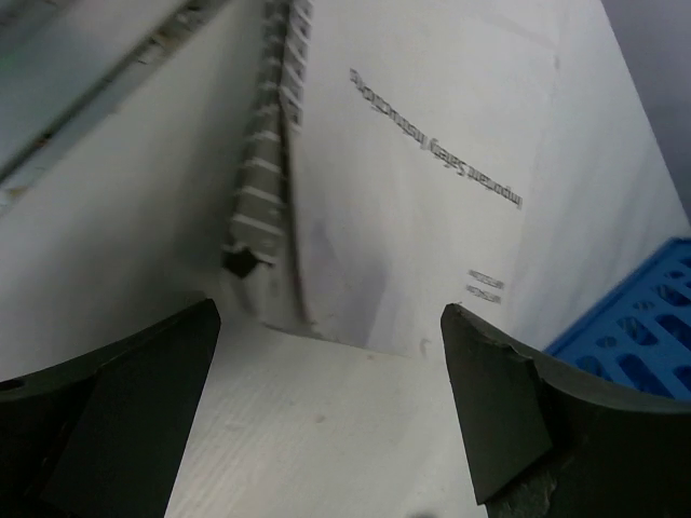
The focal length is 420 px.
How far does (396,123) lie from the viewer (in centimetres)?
18.9

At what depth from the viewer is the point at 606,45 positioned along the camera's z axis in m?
0.29

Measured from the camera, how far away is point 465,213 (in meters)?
0.22

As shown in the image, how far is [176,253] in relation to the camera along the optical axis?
14.2cm

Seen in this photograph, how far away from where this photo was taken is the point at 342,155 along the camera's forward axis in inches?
6.87

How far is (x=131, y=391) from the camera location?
0.301 ft

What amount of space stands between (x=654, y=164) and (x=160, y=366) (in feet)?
1.29

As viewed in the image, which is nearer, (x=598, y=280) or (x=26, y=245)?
(x=26, y=245)

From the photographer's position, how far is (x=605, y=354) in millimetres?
246

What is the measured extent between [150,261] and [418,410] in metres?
0.14

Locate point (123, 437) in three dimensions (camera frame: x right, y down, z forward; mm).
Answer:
(-47, 37, 89)

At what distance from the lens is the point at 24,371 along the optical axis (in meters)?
0.12

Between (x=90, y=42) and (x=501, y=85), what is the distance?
19.4 centimetres

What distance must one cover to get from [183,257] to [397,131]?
10.8 cm

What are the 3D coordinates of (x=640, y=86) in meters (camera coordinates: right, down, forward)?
(0.240, -0.146, 0.341)

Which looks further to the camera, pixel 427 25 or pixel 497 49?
pixel 497 49
